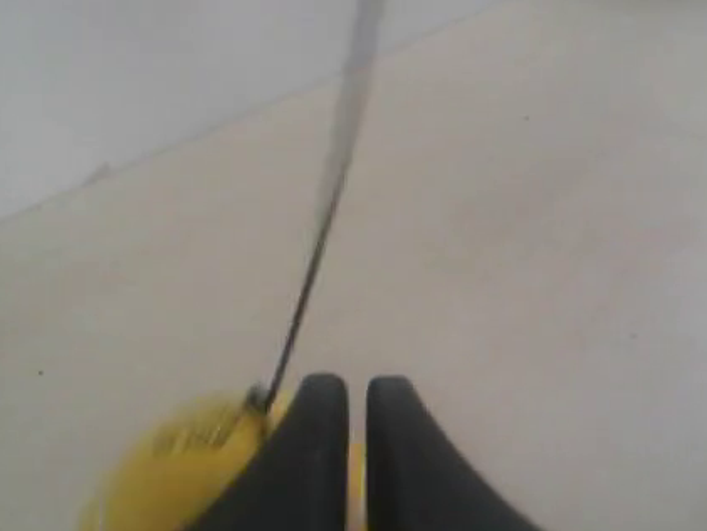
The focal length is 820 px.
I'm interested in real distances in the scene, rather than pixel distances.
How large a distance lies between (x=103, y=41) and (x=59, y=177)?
0.10 meters

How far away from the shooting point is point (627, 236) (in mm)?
539

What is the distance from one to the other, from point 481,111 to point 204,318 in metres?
0.33

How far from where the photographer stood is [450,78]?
0.75m

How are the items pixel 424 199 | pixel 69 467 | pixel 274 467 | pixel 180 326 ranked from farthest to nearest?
pixel 424 199, pixel 180 326, pixel 69 467, pixel 274 467

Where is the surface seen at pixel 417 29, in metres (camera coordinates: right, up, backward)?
(0.062, 0.229, -0.798)

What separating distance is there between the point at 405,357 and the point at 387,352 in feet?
0.03

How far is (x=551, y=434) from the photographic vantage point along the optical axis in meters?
0.40

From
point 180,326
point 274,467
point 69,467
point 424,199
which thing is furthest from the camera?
point 424,199

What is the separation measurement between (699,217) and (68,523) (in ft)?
1.42

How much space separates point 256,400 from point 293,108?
0.34m

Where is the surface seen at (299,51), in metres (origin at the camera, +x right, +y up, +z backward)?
(-0.044, 0.177, -0.681)

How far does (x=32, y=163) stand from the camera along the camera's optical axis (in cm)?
53.3

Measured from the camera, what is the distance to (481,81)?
741mm

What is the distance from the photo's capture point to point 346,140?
2.122 ft

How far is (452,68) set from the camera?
0.77m

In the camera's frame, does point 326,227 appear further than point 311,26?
No

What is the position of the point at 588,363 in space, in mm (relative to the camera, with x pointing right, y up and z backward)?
(125, -52, -439)

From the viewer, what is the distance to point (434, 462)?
0.10m

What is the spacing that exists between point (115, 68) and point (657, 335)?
37.7cm

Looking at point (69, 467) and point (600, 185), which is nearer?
point (69, 467)

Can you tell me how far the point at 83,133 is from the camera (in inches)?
21.80
